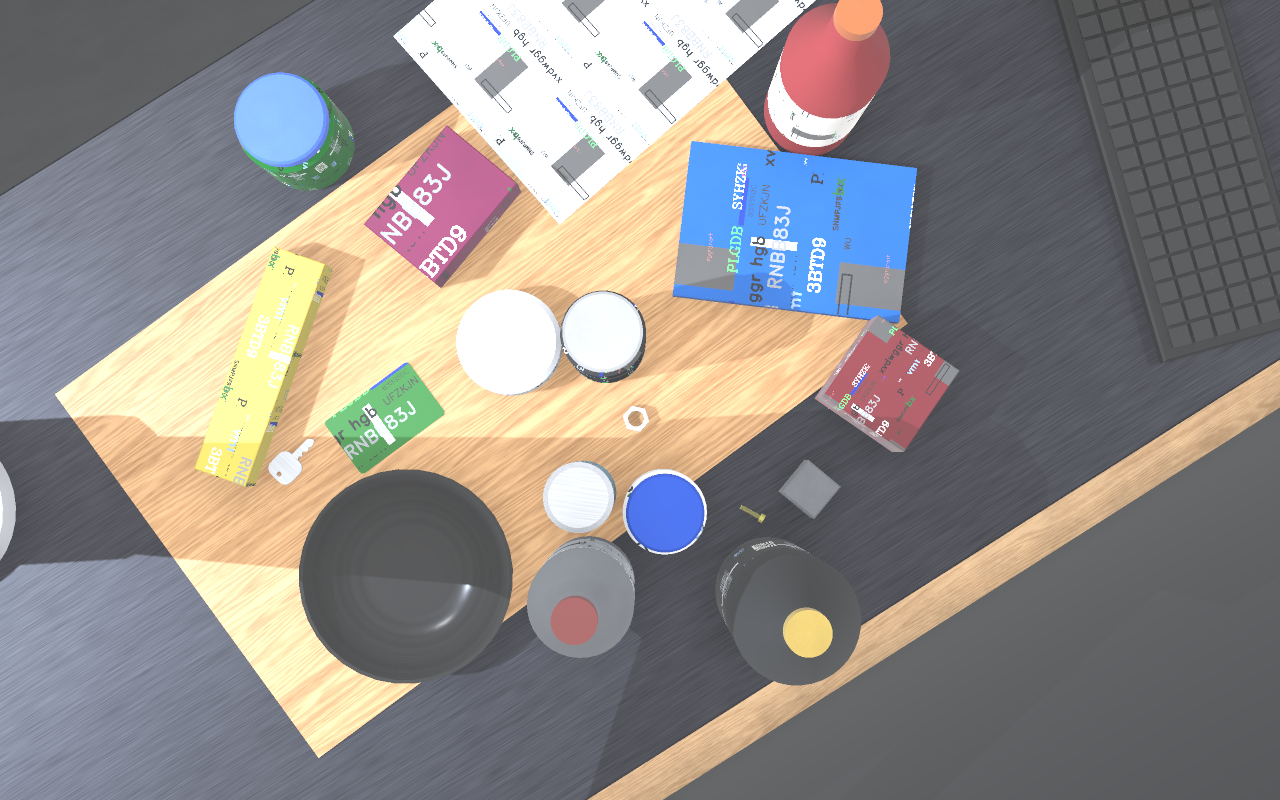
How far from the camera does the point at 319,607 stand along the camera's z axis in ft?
4.212

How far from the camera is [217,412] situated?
128.2 centimetres

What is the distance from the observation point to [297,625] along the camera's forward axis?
1312 mm

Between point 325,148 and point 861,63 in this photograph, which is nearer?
point 861,63

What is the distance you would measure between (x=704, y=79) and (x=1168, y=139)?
0.385 metres

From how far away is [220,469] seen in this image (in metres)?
1.281

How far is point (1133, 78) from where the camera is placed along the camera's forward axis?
4.304 feet

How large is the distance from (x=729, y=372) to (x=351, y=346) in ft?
1.029

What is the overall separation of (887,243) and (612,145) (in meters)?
0.241

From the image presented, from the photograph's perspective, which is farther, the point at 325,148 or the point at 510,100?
the point at 510,100

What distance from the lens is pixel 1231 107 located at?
4.302 ft

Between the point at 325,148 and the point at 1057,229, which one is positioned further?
the point at 1057,229

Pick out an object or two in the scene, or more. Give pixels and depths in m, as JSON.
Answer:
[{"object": "key", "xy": [289, 463], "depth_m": 1.313}]

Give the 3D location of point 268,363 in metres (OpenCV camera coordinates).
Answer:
(-0.299, -0.029, 1.283)

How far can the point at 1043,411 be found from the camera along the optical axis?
51.98 inches

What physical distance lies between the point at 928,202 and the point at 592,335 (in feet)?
1.096

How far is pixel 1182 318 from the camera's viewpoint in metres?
1.306

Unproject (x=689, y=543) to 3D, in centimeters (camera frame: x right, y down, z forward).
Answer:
(3.7, 10.8, 120.4)
